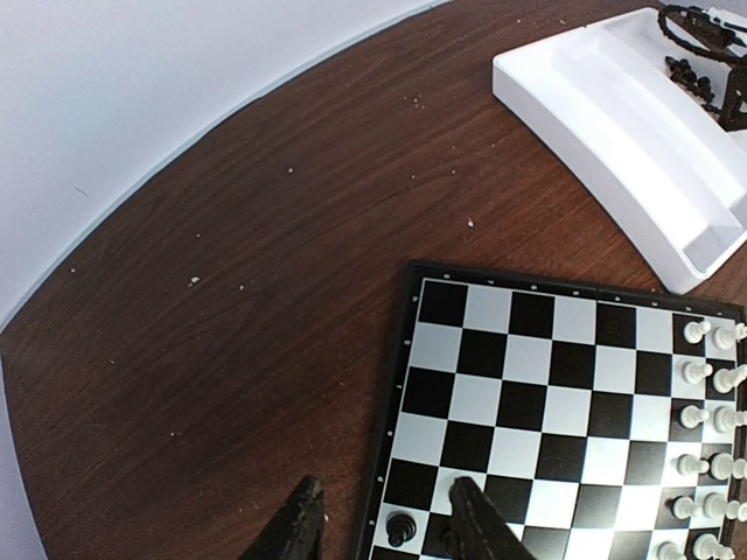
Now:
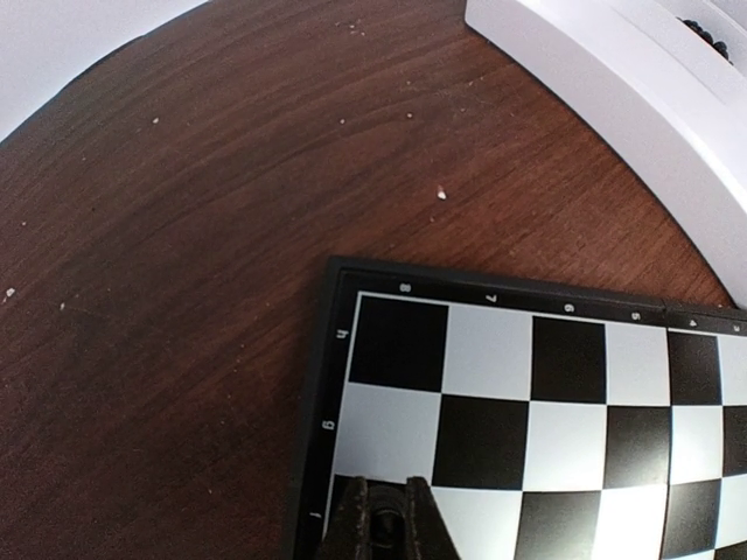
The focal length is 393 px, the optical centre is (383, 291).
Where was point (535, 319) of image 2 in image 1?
[513, 293]
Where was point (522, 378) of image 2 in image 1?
[504, 323]
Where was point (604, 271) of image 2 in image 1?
[565, 267]
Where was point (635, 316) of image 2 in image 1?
[575, 293]
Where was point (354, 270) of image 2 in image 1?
[421, 267]
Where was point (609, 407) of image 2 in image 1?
[554, 342]
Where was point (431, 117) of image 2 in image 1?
[467, 172]
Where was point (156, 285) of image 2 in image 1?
[308, 275]
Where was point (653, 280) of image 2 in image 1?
[600, 273]
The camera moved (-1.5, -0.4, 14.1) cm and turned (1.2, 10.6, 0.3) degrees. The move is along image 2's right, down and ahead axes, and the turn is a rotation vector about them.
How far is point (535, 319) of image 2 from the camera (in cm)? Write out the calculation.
In image 1: (513, 293)
Lens distortion: too large to triangulate
Depth by eye ≈ 13.7 cm
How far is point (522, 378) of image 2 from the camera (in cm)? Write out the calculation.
In image 1: (504, 323)
Lens distortion: too large to triangulate
Depth by eye ≈ 12.9 cm
